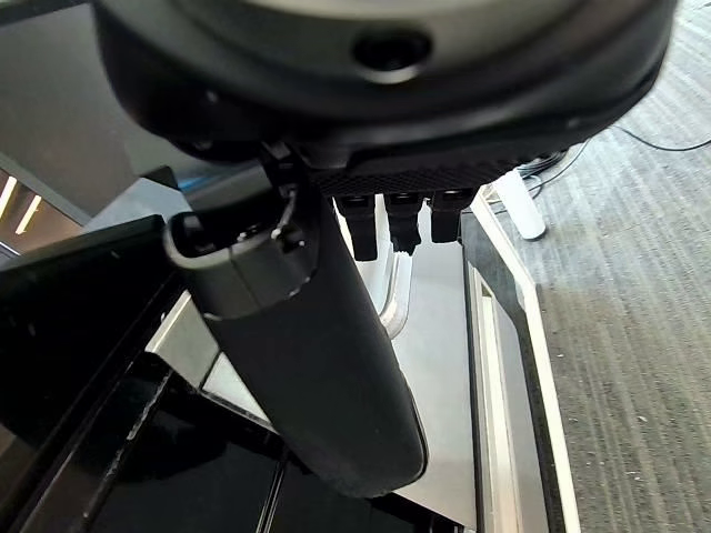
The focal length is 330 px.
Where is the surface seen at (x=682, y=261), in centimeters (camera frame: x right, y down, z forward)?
(67.5, -3.6, 68.7)

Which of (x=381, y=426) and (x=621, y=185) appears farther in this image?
(x=621, y=185)

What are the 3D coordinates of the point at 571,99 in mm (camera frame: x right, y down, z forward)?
(30, -25, 46)

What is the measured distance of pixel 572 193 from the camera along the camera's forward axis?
948mm

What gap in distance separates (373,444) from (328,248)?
0.05 metres

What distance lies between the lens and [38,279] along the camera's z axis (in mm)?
91

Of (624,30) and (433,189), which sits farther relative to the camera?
(433,189)

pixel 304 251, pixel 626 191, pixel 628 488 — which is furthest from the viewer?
pixel 626 191

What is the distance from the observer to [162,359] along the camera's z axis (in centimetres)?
12.5

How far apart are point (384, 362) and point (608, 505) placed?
0.71 m

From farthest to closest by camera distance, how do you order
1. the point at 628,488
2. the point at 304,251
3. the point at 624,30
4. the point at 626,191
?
1. the point at 626,191
2. the point at 628,488
3. the point at 304,251
4. the point at 624,30

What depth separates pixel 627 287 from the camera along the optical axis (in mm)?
727

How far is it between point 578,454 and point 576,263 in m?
0.44

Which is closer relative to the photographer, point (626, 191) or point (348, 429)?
point (348, 429)

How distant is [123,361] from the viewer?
4.41 inches

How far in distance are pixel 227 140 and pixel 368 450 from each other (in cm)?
7.8

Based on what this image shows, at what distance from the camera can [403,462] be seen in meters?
0.09

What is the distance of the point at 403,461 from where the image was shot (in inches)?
3.62

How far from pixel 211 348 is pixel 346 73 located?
0.454 feet

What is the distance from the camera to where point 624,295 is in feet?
2.35

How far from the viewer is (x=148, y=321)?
12.1 centimetres

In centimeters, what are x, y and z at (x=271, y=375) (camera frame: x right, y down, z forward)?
(-1.8, 2.1, 7.2)
